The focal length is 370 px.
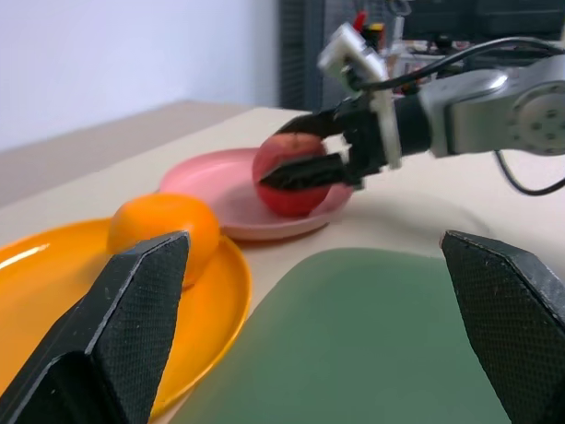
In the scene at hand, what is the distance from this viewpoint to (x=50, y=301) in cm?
24.0

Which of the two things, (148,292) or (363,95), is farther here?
(363,95)

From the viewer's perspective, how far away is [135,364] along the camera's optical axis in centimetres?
6.8

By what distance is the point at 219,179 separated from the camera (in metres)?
0.420

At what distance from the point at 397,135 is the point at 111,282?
26.0 cm

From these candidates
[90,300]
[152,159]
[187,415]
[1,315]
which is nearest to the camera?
[90,300]

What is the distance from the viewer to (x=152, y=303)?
0.252ft

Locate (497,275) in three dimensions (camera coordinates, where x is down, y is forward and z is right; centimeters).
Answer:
(1.3, 7.5, 4.5)

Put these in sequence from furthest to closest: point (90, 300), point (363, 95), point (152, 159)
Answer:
point (152, 159) > point (363, 95) > point (90, 300)

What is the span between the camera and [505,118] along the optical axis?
10.19 inches

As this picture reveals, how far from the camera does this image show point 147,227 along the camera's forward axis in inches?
9.19

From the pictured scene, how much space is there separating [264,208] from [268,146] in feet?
0.209

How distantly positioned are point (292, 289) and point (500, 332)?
0.606 ft

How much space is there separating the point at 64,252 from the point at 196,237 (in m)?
0.121

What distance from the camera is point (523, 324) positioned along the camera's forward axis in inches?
2.65

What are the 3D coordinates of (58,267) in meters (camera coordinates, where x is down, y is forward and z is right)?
(0.042, 0.268, -0.166)

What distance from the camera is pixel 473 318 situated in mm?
86

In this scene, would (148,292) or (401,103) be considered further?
(401,103)

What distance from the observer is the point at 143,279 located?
0.074m

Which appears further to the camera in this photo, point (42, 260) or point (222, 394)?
point (42, 260)

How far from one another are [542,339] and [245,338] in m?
0.172

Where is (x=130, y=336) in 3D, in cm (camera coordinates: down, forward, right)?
(2.3, 6.7, -2.8)

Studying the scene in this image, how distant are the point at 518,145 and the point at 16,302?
368mm
